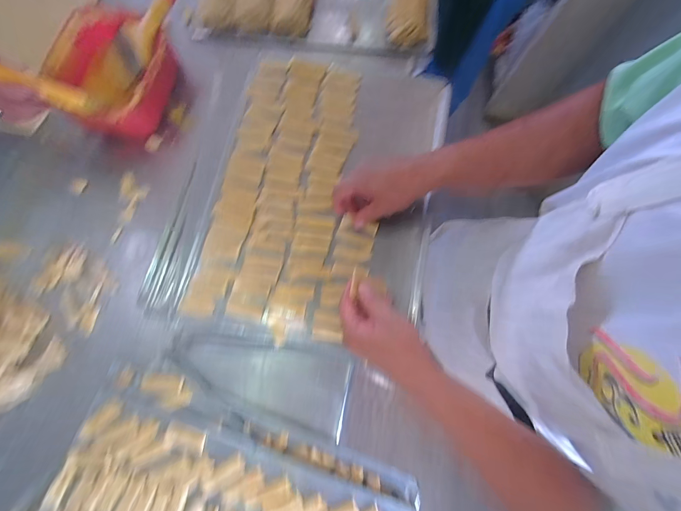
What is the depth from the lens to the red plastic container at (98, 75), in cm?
48.5
